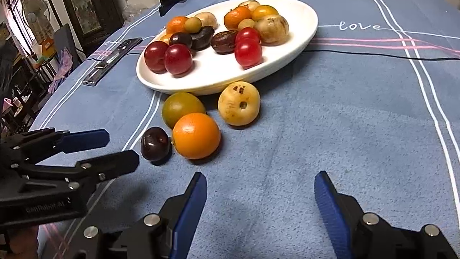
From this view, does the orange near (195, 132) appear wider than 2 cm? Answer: Yep
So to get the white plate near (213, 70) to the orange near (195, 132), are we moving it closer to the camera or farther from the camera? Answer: Closer
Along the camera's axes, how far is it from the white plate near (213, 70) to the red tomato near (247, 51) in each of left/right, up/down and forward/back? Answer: Right: 4.3 cm, up: 1.4 cm, back: 2.9 cm
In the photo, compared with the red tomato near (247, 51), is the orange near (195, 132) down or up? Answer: Down
